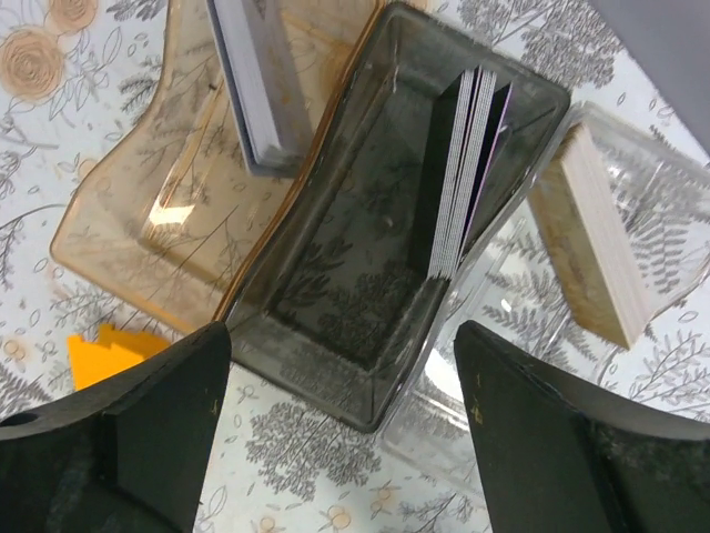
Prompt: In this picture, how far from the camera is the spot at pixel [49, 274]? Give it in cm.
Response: 27.0

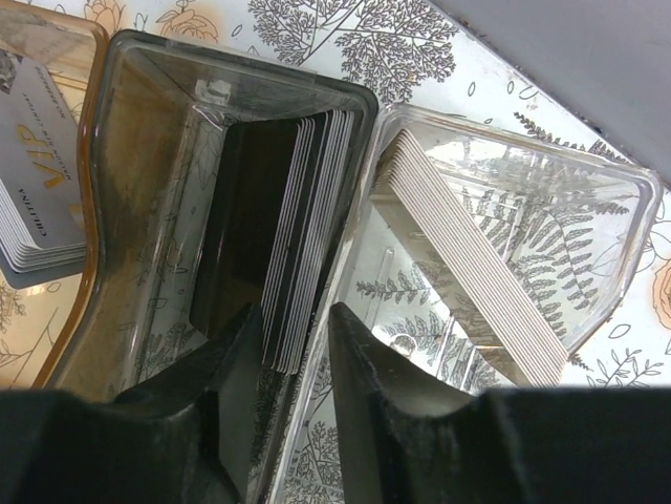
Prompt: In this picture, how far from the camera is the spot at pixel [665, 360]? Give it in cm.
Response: 19.9

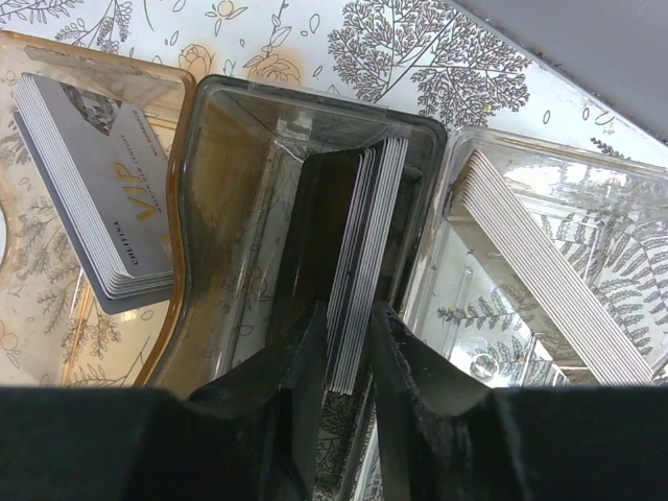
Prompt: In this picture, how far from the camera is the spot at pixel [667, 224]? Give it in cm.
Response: 17.6

